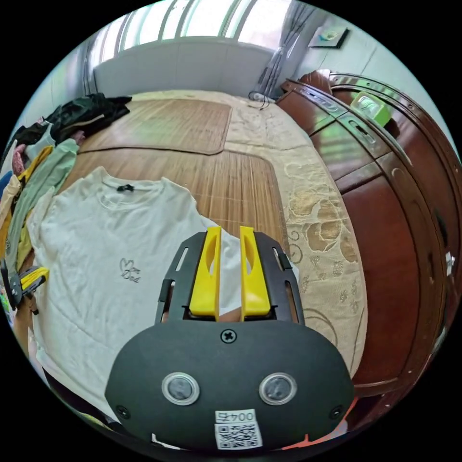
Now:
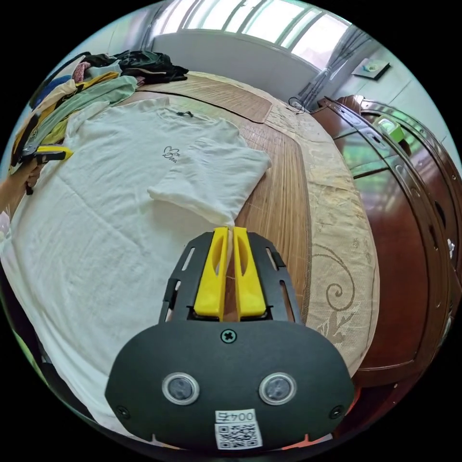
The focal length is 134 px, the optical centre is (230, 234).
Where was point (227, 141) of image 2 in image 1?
[178, 219]
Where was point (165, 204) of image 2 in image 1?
hidden
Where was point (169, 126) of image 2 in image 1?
[114, 220]
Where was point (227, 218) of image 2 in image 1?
hidden
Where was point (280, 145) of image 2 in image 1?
[247, 179]
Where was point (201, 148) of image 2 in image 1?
[153, 248]
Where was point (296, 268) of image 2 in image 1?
hidden
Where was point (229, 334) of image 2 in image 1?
on the gripper
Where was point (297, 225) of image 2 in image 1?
hidden
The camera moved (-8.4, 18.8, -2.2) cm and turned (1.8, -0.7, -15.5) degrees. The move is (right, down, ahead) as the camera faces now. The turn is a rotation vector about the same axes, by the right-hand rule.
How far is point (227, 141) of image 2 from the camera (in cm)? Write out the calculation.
Match in image 1: (178, 219)
Lens distortion: too large to triangulate
Depth by eye ≈ 29.9 cm
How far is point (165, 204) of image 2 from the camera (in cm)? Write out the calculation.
Match in image 1: hidden, so can't triangulate
Depth by eye ≈ 19.4 cm
